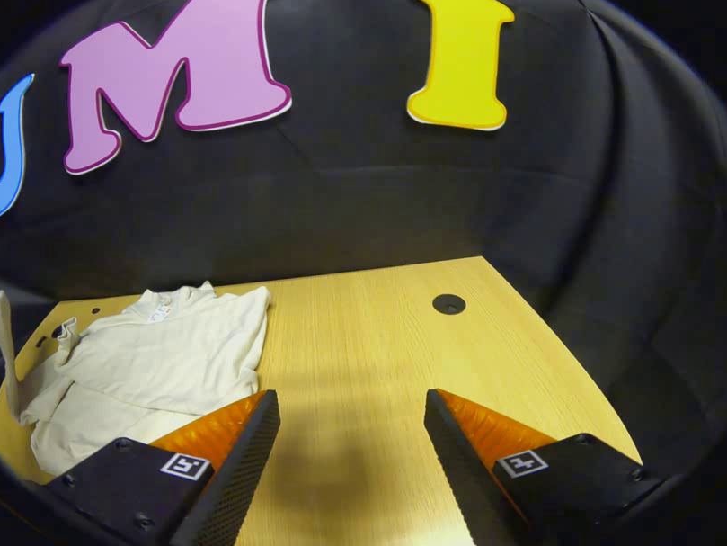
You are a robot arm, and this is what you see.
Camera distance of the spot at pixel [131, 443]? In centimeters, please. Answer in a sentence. It's about 6.0 centimetres away.
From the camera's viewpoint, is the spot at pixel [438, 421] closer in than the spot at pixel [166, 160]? yes
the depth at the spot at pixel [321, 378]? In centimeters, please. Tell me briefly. About 34.9 centimetres from the camera.
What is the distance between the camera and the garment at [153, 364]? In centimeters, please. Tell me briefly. Estimated at 34.1 centimetres.
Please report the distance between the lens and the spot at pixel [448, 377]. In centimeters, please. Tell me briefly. Close to 33.4 centimetres.
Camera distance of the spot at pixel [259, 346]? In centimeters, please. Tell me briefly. Somewhere near 38.6 centimetres.
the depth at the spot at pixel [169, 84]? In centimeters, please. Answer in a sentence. I'd estimate 22.9 centimetres.
